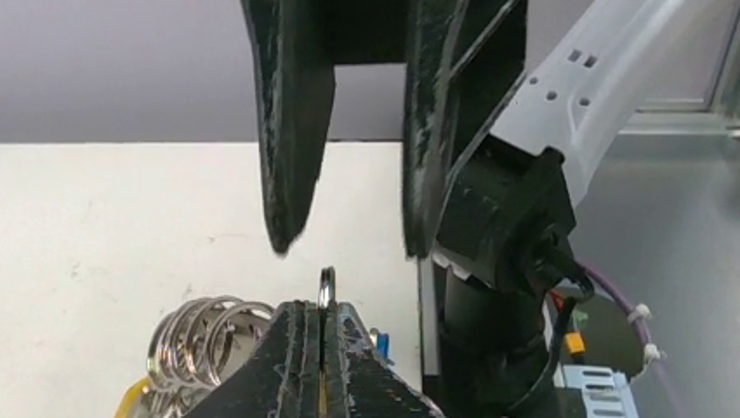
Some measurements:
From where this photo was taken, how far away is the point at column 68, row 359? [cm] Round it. 49 cm
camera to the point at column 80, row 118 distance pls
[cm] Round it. 75 cm
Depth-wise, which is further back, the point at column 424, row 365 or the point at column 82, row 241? the point at column 82, row 241
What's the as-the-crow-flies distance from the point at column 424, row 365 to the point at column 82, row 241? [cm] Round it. 29 cm
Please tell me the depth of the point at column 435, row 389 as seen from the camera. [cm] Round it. 46 cm
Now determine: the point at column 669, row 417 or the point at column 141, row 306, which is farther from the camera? the point at column 141, row 306
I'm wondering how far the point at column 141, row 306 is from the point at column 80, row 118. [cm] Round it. 30 cm
